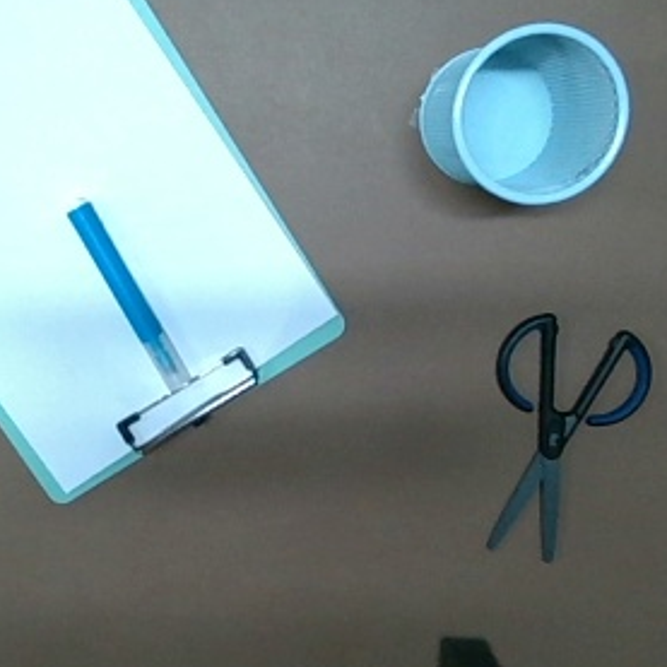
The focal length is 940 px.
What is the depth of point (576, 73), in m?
0.502
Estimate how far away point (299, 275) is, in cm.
57.9
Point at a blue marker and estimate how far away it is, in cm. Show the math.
Location: (140, 316)
Opposite edges: (78, 208), (182, 387)
Apparent size = √((182 - 78)² + (387 - 208)²) = 207 px
Real size ≈ 12.9 cm
Depth = focal length × real size / apparent size = 940 × 12.9 / 207 = 58.6 cm
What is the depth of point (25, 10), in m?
0.554
